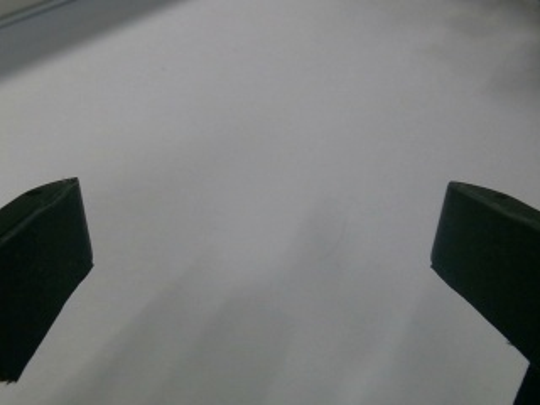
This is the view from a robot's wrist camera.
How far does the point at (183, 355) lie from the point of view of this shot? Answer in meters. 0.118 meters
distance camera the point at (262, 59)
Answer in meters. 0.218 meters
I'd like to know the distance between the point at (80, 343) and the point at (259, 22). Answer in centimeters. 21.4 centimeters
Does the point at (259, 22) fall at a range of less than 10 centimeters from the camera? no
